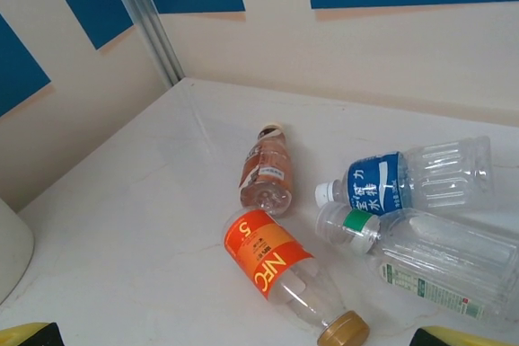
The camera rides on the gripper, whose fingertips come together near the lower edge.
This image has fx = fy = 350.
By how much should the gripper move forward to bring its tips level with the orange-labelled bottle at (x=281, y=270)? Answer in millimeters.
176 millimeters.

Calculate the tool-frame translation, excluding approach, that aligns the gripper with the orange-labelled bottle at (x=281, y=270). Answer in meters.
Move the gripper 0.040 meters to the right and 0.103 meters down.

